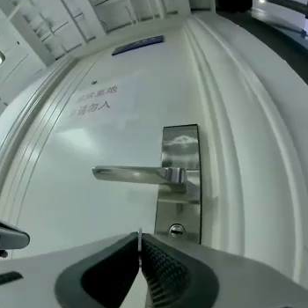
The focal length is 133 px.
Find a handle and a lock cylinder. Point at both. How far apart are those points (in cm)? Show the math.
Handle: pixel (137, 174), depth ~ 17.7 cm
Lock cylinder: pixel (176, 231), depth ~ 18.6 cm
Difference across the image ~ 10.2 cm
Depth difference = 18.6 - 17.7 = 0.9 cm
Straight-line distance = sqrt(difference across the image**2 + depth difference**2) = sqrt(10.2**2 + 0.9**2) = 10.2 cm
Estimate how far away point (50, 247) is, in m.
0.253
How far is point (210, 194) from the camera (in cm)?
19.7
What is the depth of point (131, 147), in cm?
29.0
